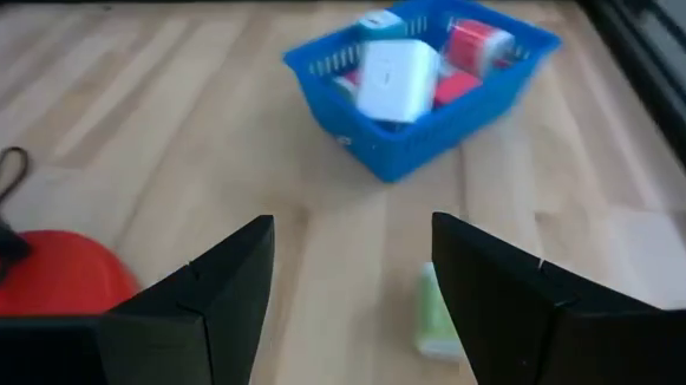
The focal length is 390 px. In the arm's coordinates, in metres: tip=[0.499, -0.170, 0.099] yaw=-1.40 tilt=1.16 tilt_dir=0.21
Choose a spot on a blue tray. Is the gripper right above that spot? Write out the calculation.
Blue tray: pixel (422, 102)
Spot straight below the gripper: (366, 366)
Error right in the image ≈ 0.040 m
Error up in the image ≈ 0.117 m
Image right, in the arm's axes = (cos(yaw), sin(yaw)) = (cos(-1.40), sin(-1.40)) = (0.170, -0.985)
Image up, in the arm's axes = (-sin(yaw), cos(yaw)) = (0.985, 0.170)
Move = error right × image right + error up × image up = 0.040 × (0.170, -0.985) + 0.117 × (0.985, 0.170) = (0.122, -0.020) m
Goal = tip + move = (0.499, -0.170) + (0.122, -0.020) = (0.621, -0.190) m
Length of the move = √(0.122² + (-0.020)²) = 0.124 m
Lined up (within 0.02 m)? 0.124 ≥ 0.02, so no
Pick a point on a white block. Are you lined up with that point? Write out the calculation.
White block: pixel (396, 78)
Spot straight below the gripper: (366, 366)
Error right in the image ≈ 0.026 m
Error up in the image ≈ 0.122 m
Image right, in the arm's axes = (cos(yaw), sin(yaw)) = (cos(-1.40), sin(-1.40)) = (0.170, -0.985)
Image up, in the arm's axes = (-sin(yaw), cos(yaw)) = (0.985, 0.170)
Move = error right × image right + error up × image up = 0.026 × (0.170, -0.985) + 0.122 × (0.985, 0.170) = (0.125, -0.005) m
Goal = tip + move = (0.499, -0.170) + (0.125, -0.005) = (0.624, -0.175) m
Length of the move = √(0.125² + (-0.005)²) = 0.125 m
Lined up (within 0.02 m)? 0.125 ≥ 0.02, so no
